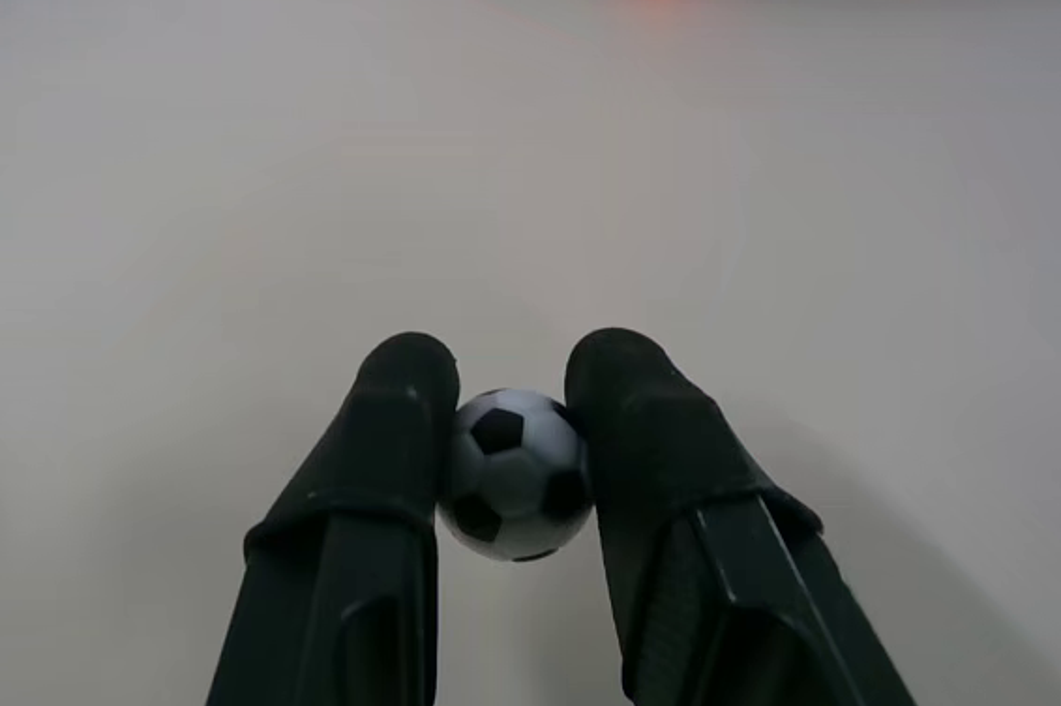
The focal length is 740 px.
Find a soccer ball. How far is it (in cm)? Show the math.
Pixel: (516, 470)
Opposite edges: (516, 390), (516, 560)
Apparent size = 560 − 390 = 170 px
Actual size ≈ 2.0 cm
Depth = focal length × actual size ÷ apparent size = 740 × 2.0 ÷ 170 = 8.7 cm
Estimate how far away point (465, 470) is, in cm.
8.3
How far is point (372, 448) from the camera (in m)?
0.068
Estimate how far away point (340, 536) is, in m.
0.061
